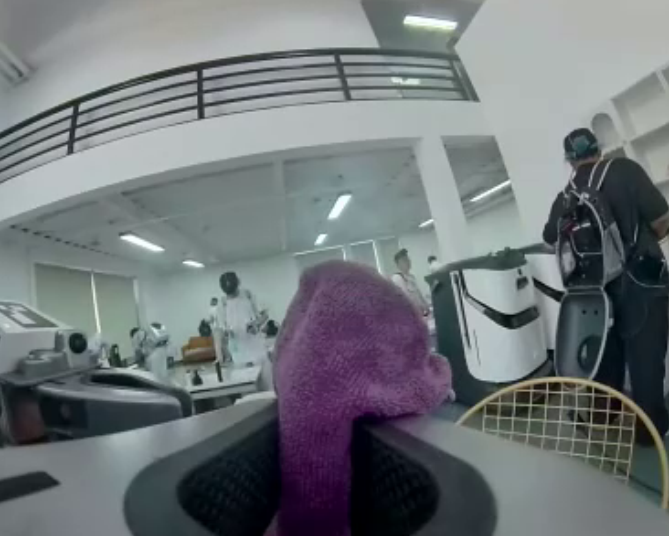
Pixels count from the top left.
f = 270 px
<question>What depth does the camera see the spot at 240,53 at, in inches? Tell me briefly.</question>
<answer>The camera is separated from the spot at 240,53 by 105.5 in.</answer>
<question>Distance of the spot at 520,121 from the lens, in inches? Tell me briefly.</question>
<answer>In this image, the depth of the spot at 520,121 is roughly 93.8 in.</answer>
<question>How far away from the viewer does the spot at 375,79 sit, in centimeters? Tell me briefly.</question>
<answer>Along the camera's viewing axis, the spot at 375,79 is 288.1 cm out.</answer>
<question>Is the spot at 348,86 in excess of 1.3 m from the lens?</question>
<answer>Yep</answer>
